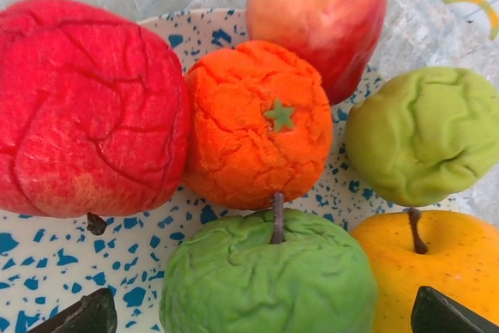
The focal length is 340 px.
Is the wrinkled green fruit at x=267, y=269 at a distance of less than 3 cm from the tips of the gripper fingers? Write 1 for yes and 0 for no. 1
